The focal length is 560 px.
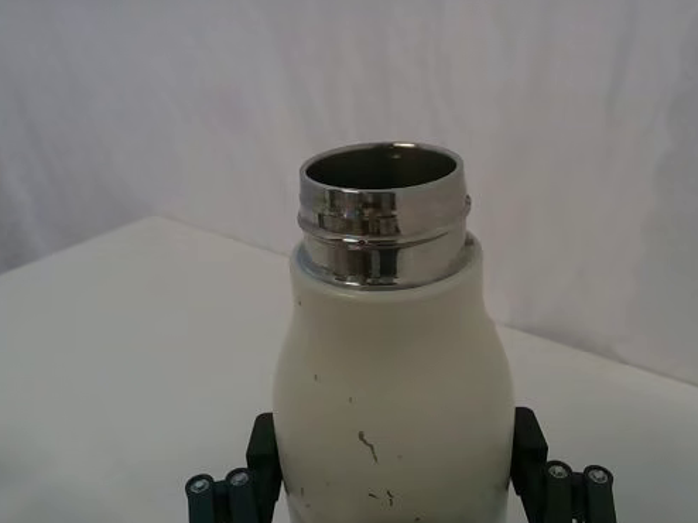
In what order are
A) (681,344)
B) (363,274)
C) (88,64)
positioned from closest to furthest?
(363,274) → (681,344) → (88,64)

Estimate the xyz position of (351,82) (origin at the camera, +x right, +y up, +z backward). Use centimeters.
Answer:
(0.2, 15.4, -47.5)

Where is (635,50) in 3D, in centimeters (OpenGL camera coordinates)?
(17.7, 13.1, -33.1)

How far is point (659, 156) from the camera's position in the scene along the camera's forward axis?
0.348 meters

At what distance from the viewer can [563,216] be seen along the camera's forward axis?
1.335 ft

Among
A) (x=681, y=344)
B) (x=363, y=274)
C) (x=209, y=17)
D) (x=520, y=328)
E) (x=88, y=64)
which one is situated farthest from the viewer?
(x=88, y=64)

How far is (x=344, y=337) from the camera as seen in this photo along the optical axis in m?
0.130

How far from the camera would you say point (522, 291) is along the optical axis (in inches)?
17.97

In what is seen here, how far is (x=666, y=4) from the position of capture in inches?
12.26

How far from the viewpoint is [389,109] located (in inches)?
18.21

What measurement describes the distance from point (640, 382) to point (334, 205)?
36.3cm

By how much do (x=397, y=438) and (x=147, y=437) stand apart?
310mm

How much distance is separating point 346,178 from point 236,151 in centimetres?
48.2

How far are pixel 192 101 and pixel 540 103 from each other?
385 millimetres

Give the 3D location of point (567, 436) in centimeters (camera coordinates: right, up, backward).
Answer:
(14.2, -11.4, -35.8)

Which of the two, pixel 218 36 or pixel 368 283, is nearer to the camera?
pixel 368 283

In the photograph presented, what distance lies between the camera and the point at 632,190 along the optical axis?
36.7 cm

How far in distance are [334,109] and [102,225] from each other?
0.512 meters

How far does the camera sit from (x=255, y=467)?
15.6 cm

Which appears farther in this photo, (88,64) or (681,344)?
(88,64)

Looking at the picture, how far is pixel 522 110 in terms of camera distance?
0.393 m

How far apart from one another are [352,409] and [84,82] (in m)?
0.726

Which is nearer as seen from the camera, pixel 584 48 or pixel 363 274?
pixel 363 274
